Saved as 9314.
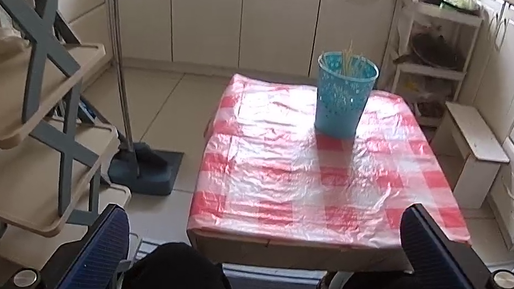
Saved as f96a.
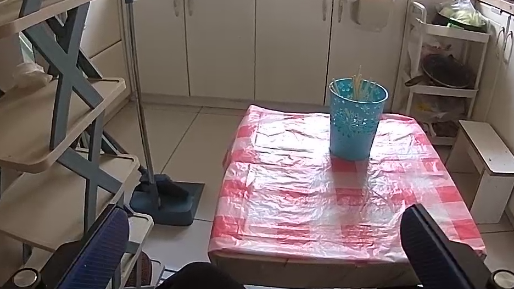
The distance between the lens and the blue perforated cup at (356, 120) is seventy centimetres.
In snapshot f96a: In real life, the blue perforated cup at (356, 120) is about nineteen centimetres long.
